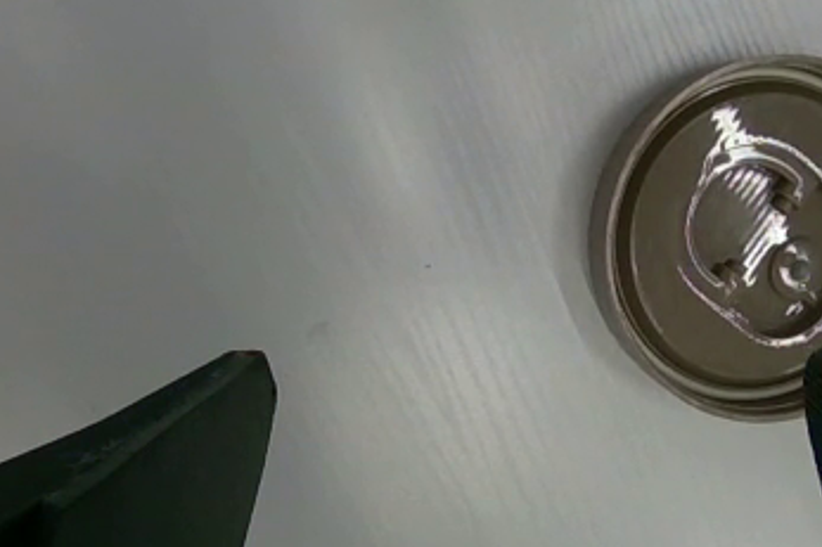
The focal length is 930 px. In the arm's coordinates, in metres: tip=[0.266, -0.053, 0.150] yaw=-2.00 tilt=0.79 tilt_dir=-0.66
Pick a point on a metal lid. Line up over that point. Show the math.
Metal lid: at (766, 228)
Spot straight below the gripper: (435, 271)
Offset right in the picture ≈ 0.107 m
Offset up in the picture ≈ 0.012 m
Picture right, in the arm's axes = (cos(yaw), sin(yaw)) = (cos(-2.00), sin(-2.00)) = (-0.416, -0.909)
Picture up, in the arm's axes = (-sin(yaw), cos(yaw)) = (0.909, -0.416)
Move = offset right * picture right + offset up * picture up = 0.107 * (-0.416, -0.909) + 0.012 * (0.909, -0.416) = (-0.034, -0.102) m
New position = tip + move = (0.266, -0.053) + (-0.034, -0.102) = (0.232, -0.155) m
Length of the move = sqrt((-0.034)^2 + (-0.102)^2) = 0.108 m
Lined up before moving (within 0.02 m)? 0.108 >= 0.02, so no
